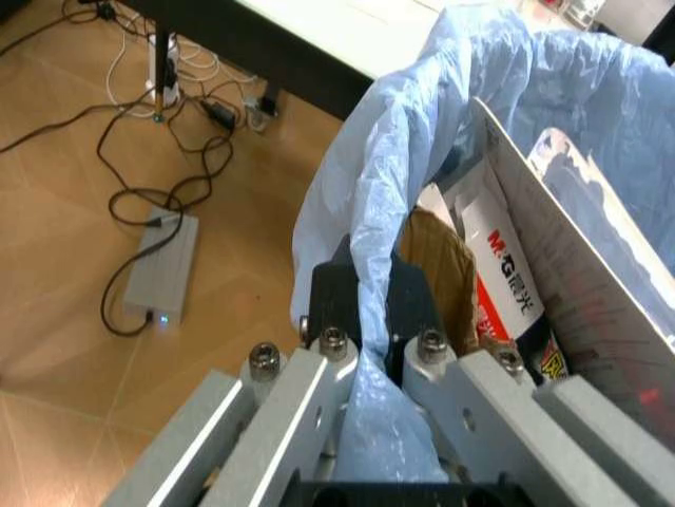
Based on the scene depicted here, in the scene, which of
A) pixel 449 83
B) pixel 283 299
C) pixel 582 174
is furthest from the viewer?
pixel 283 299

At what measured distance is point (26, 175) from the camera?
0.934m

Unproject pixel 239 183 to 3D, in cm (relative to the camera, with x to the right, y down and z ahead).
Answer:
(-33.7, -19.5, 121.9)

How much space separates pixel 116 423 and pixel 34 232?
1.477 feet

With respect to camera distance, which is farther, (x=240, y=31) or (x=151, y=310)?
(x=151, y=310)

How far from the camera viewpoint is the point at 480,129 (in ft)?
0.539

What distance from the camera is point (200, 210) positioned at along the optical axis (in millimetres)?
1099

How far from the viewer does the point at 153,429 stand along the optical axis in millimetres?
766

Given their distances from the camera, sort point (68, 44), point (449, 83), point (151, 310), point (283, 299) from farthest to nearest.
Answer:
point (68, 44), point (283, 299), point (151, 310), point (449, 83)

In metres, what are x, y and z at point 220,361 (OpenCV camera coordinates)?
(-0.298, 0.208, 0.895)

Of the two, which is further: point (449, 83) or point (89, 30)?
point (89, 30)

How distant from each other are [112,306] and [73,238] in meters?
0.196

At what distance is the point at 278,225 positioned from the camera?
1196 mm

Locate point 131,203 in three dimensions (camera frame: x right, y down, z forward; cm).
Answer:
(-60.8, -11.8, 101.6)

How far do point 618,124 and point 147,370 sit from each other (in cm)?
92.5

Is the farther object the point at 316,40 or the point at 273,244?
the point at 273,244

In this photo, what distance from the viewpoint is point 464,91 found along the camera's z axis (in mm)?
135

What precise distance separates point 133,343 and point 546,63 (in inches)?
36.86

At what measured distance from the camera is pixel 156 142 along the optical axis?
3.814ft

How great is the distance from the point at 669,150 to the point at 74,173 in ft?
4.099

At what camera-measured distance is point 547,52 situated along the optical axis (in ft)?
0.493

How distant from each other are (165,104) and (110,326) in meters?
0.657

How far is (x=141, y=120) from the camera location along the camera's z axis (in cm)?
118.1
